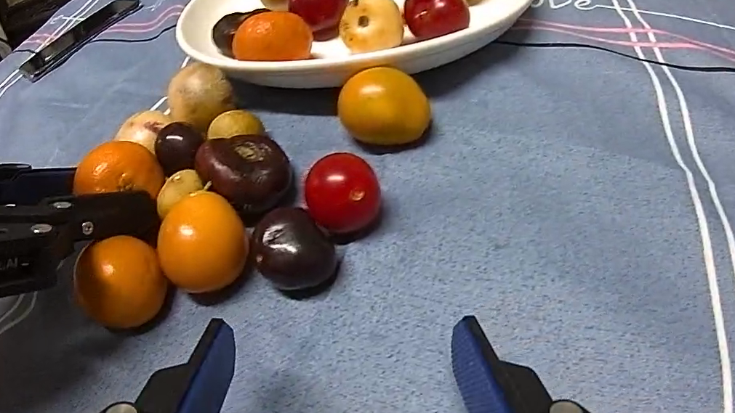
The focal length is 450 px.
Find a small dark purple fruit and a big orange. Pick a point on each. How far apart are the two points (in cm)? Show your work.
Small dark purple fruit: at (297, 255), depth ≈ 15.1 cm
Big orange: at (119, 284), depth ≈ 14.9 cm
Offset across the image ≈ 6.9 cm
Depth offset = 15.1 - 14.9 = 0.2 cm
Straight-line distance = √(offset across the image² + depth offset²) = √(6.9² + 0.2²) = 6.9 cm
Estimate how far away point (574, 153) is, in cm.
18.2
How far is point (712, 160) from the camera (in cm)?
16.3
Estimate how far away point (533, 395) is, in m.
0.08
